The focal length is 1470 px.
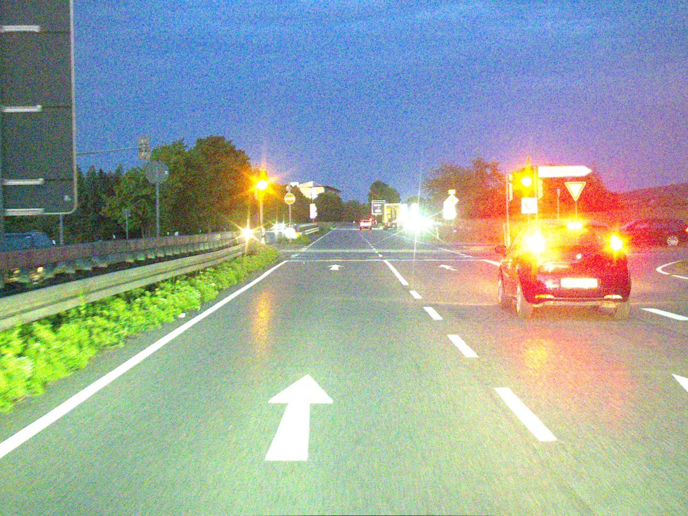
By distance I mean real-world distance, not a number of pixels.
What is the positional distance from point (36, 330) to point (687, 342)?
7975mm

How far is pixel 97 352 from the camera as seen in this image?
47.9 ft

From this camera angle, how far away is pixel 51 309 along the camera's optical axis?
50.1ft

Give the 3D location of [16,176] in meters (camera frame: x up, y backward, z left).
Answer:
(1.11, -20.45, 4.53)

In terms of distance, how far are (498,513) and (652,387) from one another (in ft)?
19.4

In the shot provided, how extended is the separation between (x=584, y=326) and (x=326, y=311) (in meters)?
4.68

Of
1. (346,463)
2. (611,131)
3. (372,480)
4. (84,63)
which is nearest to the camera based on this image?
(372,480)

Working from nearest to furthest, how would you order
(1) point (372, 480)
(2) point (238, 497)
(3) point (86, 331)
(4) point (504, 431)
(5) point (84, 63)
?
(2) point (238, 497) < (1) point (372, 480) < (4) point (504, 431) < (3) point (86, 331) < (5) point (84, 63)

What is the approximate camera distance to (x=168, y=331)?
19.2 m

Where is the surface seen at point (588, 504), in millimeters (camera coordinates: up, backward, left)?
(-1301, -7816, -1301)

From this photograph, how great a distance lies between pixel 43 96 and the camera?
67.2 ft

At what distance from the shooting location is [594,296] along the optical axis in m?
20.9

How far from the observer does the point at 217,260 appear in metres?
32.9

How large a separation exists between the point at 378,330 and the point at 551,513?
39.7 feet

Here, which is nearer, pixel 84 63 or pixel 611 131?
pixel 84 63

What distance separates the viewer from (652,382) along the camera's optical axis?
532 inches

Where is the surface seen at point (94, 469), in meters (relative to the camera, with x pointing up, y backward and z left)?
(-1.27, -8.96, 1.51)

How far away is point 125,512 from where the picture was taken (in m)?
7.58

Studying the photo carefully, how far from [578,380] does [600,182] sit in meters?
45.5

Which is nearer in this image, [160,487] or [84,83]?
[160,487]

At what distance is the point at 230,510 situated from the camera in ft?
25.1

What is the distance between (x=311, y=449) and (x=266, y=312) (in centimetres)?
1354

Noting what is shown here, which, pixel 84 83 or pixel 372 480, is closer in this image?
pixel 372 480
